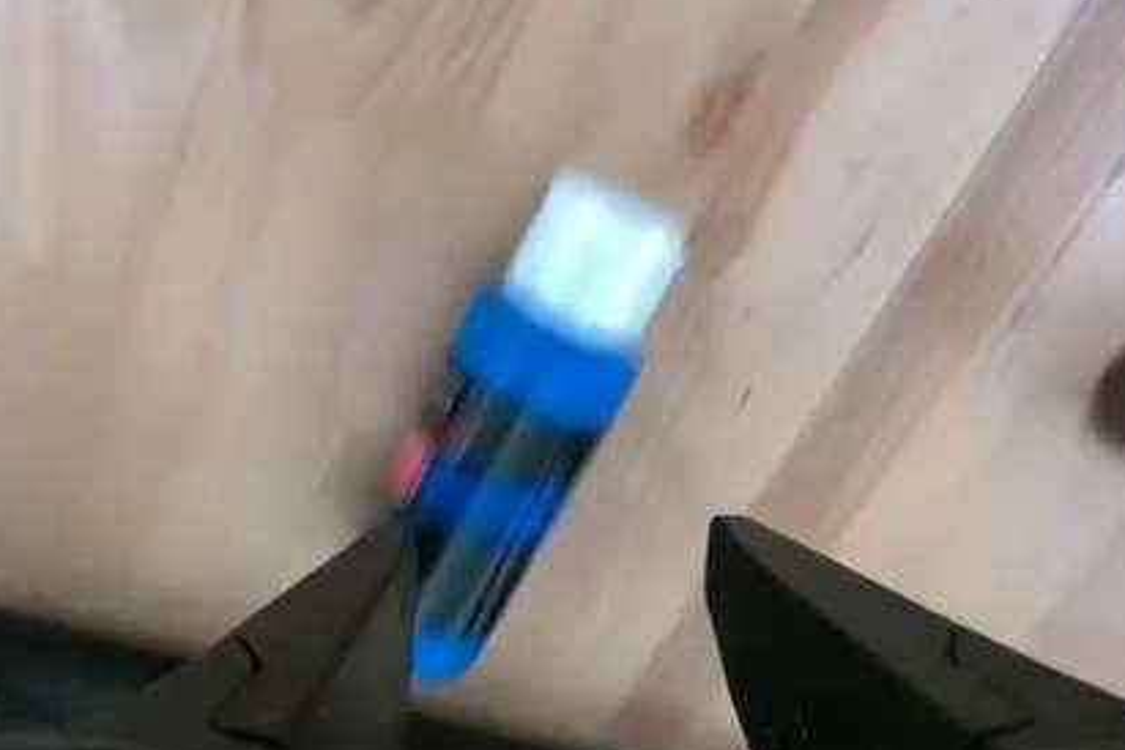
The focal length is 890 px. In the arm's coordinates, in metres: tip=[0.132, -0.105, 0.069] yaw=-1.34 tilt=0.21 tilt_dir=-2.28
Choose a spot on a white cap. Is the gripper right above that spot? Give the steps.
White cap: pixel (598, 258)
Where the gripper would land: (476, 294)
Error right in the picture: about 0.023 m
Error up in the picture: about 0.009 m
Picture right, in the arm's axes = (cos(yaw), sin(yaw)) = (cos(-1.34), sin(-1.34)) = (0.229, -0.973)
Picture up, in the arm's axes = (-sin(yaw), cos(yaw)) = (0.973, 0.229)
Move = error right * picture right + error up * picture up = 0.023 * (0.229, -0.973) + 0.009 * (0.973, 0.229) = (0.014, -0.020) m
Goal = tip + move = (0.132, -0.105) + (0.014, -0.020) = (0.146, -0.125) m
Length of the move = sqrt(0.014^2 + (-0.020)^2) = 0.024 m
Lined up (within 0.02 m)? 0.024 >= 0.02, so no
